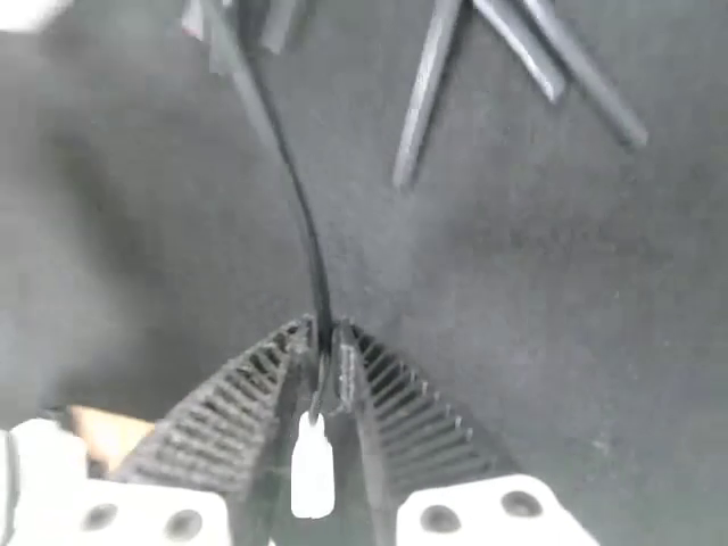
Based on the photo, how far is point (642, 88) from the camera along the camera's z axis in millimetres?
137

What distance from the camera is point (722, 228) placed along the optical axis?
14.4 centimetres

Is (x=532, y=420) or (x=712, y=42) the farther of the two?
(x=532, y=420)

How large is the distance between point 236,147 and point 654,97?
0.120 m

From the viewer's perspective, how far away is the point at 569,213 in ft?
0.495

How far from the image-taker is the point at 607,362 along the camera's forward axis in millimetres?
163

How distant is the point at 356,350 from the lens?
0.377 feet

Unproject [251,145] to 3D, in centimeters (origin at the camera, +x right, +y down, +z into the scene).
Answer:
(-3.3, -3.8, 16.2)

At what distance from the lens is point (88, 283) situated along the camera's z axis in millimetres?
192

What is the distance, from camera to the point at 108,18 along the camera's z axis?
157mm

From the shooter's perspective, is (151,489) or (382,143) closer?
(151,489)

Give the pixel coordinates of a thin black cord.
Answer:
(302,217)

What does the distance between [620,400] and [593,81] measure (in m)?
0.099

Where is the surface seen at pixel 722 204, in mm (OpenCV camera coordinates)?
(101, -17, 142)

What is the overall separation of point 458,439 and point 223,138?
11.8cm

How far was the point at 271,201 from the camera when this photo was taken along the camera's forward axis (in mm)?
167

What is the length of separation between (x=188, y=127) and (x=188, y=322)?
0.070 m

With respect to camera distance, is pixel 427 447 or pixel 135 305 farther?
pixel 135 305
